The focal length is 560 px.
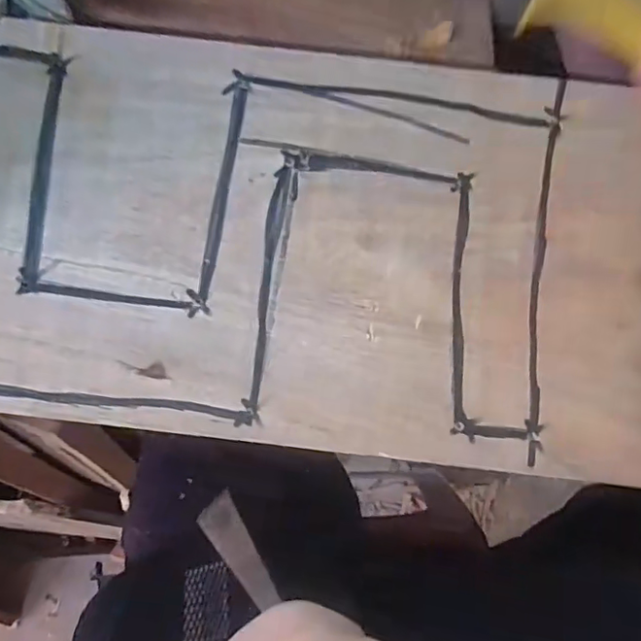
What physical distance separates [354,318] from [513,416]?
0.259ft

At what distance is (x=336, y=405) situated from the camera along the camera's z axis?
0.769 ft

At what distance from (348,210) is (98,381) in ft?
0.426

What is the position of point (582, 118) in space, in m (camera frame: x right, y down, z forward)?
(0.117, -0.089, 0.254)

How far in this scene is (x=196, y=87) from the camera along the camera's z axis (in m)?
0.260

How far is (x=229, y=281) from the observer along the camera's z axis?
247 mm

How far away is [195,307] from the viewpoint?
244 millimetres

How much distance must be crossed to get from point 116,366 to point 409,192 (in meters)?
0.147

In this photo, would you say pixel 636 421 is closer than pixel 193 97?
Yes

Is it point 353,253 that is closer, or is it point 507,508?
point 353,253

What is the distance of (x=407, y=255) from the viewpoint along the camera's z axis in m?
0.247

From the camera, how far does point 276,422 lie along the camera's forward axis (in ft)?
0.765

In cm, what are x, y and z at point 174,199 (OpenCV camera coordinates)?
(-6.4, -5.3, 25.3)

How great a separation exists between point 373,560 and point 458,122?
429mm

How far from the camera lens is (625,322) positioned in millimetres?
239

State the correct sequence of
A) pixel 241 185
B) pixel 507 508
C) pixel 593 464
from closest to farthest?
pixel 593 464 → pixel 241 185 → pixel 507 508

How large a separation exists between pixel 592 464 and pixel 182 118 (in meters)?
0.233

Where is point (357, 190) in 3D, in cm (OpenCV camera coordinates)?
(1.7, -5.7, 25.3)

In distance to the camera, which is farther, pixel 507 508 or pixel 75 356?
pixel 507 508

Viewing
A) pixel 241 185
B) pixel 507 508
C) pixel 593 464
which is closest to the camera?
pixel 593 464

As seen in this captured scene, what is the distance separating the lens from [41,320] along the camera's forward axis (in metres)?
0.243

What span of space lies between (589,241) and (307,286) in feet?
0.409

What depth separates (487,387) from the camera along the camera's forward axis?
0.236 metres
